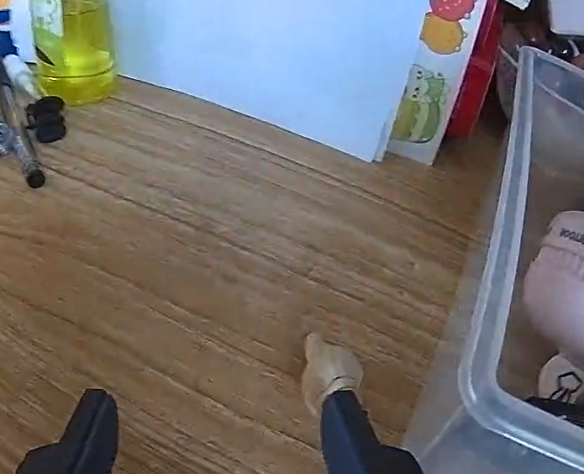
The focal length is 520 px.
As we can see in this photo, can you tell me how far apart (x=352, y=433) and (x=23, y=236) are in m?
0.141

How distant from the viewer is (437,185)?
0.228 meters

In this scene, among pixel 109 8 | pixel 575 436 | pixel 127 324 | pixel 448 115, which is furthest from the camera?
pixel 109 8

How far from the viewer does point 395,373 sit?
0.514ft

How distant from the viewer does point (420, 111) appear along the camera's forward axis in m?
0.219

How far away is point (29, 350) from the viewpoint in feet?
0.466

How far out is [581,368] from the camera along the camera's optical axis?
0.429ft

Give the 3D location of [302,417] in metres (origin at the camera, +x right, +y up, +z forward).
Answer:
(0.004, -0.051, 0.142)

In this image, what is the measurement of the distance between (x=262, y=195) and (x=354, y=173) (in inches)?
1.74

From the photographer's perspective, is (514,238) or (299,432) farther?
(299,432)

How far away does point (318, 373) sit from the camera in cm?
14.1

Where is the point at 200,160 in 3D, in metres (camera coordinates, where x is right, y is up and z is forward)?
(-0.038, 0.033, 0.217)

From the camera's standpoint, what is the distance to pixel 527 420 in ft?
0.229

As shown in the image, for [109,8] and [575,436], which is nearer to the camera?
[575,436]

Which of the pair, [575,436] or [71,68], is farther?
[71,68]

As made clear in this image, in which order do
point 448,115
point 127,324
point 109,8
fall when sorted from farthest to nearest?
1. point 109,8
2. point 448,115
3. point 127,324

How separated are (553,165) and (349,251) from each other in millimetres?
117

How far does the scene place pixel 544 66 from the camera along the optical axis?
0.595 ft

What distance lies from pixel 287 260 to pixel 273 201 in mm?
31

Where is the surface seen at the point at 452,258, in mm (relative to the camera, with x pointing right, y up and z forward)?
(63, -8, 196)

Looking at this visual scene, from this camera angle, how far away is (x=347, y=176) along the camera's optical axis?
0.222 m

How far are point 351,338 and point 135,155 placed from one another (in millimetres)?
120

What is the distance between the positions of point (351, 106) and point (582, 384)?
0.147 m
